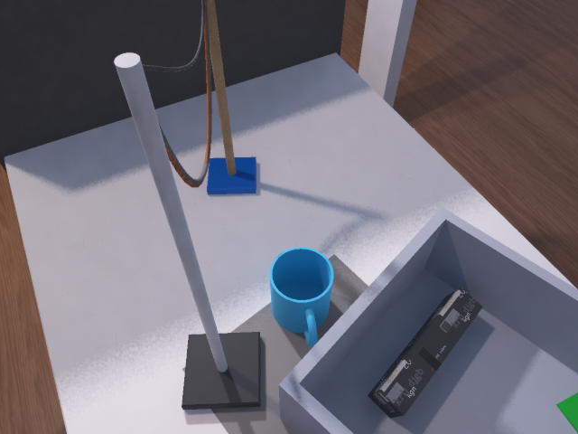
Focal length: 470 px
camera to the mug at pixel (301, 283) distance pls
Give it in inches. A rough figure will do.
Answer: About 26 inches.
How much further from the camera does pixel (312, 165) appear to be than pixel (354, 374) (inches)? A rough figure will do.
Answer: About 9 inches.
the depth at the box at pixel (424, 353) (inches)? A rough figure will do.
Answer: About 21 inches.
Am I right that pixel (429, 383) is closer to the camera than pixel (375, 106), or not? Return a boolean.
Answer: True
